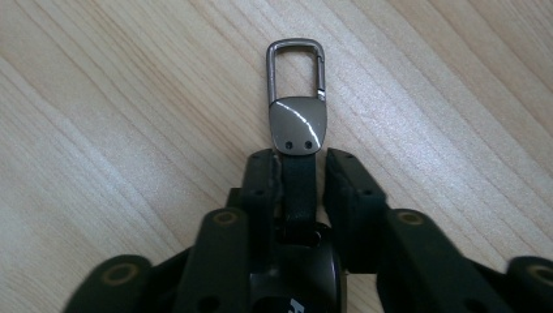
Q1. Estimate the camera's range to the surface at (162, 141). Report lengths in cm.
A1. 11.1

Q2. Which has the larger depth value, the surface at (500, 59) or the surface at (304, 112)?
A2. surface at (500, 59)

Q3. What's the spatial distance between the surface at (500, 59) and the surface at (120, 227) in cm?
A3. 16.1

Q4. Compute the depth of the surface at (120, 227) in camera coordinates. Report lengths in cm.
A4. 11.3

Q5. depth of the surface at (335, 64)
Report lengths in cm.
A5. 10.8

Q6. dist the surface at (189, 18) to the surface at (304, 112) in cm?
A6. 6.2

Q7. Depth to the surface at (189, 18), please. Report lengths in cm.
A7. 10.8

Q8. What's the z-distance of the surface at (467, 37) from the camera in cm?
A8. 10.6

